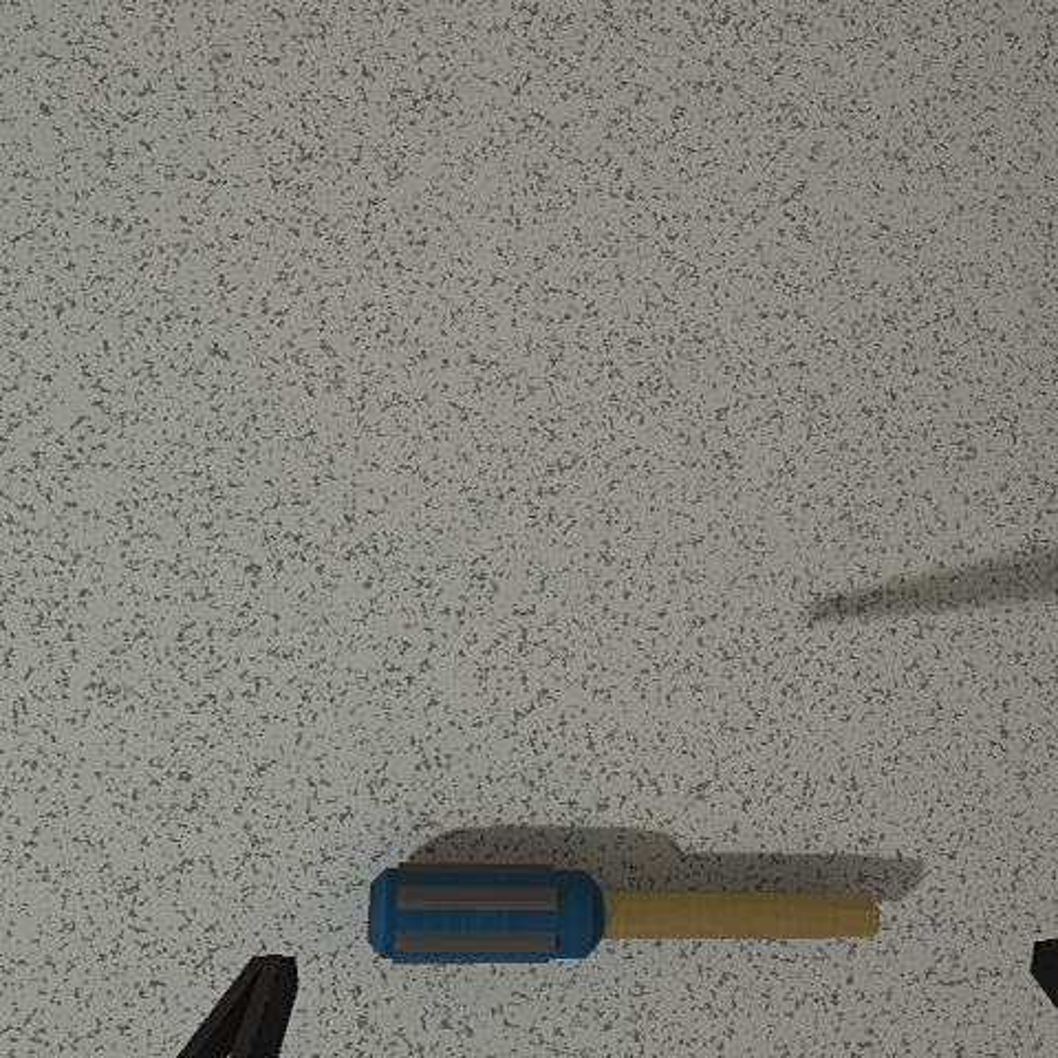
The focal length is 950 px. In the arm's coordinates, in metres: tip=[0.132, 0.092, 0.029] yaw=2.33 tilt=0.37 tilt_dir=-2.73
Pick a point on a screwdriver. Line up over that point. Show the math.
Screwdriver: pixel (578, 913)
Where the gripper would land: (547, 809)
Gap right in the picture ≈ 0.003 m
Gap up in the picture ≈ -0.016 m
Picture right, in the arm's axes = (cos(yaw), sin(yaw)) = (cos(2.33), sin(2.33)) = (-0.688, 0.725)
Picture up, in the arm's axes = (-sin(yaw), cos(yaw)) = (-0.725, -0.688)
Move = gap right × picture right + gap up × picture up = 0.003 × (-0.688, 0.725) + (-0.016) × (-0.725, -0.688) = (0.010, 0.013) m
New position = tip + move = (0.132, 0.092) + (0.010, 0.013) = (0.142, 0.105) m
Distance to move = √(0.010² + 0.013²) = 0.016 m
Lined up before moving (within 0.02 m)? 0.016 < 0.02, so yes
